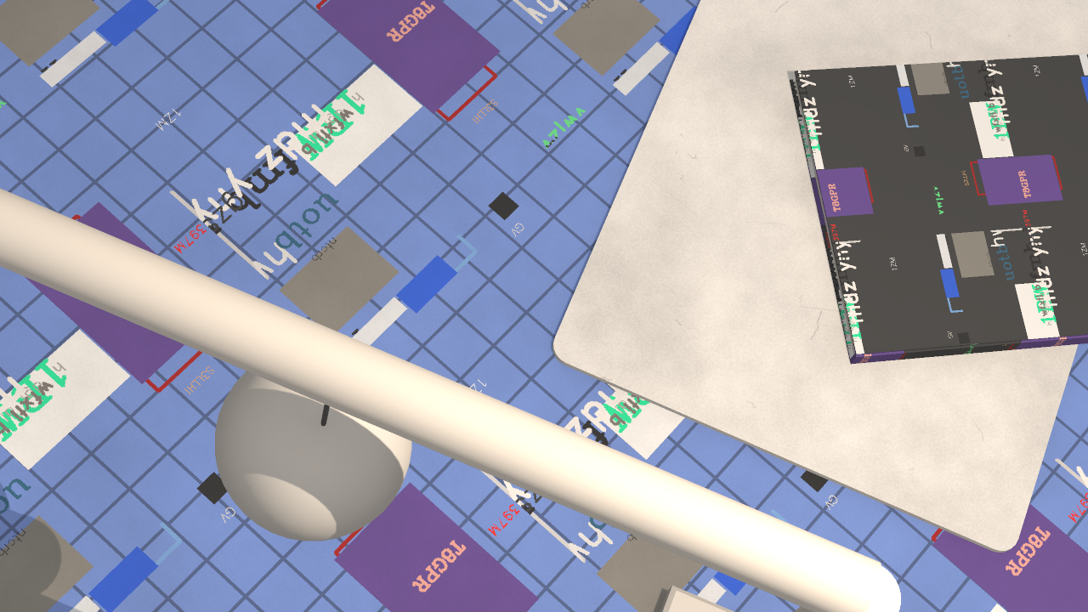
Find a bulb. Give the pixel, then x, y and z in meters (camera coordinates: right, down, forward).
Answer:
[304, 462], at (-0.066, 0.044, 0.574)

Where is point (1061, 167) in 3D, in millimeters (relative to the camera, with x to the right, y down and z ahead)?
(234, -63, 936)

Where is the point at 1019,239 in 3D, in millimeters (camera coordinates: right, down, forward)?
(211, -30, 919)

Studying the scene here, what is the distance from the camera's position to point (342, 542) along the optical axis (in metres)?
0.83

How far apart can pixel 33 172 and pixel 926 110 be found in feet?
1.29

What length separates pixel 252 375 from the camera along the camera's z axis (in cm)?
59.0

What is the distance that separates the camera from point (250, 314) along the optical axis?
52.8 centimetres

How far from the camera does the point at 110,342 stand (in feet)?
2.77

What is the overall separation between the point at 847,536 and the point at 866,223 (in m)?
0.14

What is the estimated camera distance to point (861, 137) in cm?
92.6

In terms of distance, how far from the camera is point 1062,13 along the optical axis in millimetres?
981

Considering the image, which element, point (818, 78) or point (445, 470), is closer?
point (445, 470)

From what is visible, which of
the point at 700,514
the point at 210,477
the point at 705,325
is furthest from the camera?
the point at 705,325

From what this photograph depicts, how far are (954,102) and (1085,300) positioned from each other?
0.354 ft

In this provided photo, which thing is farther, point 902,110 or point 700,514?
point 902,110

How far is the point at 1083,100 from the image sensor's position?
95.2cm

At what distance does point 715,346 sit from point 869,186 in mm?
105

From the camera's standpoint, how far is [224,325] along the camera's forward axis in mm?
527
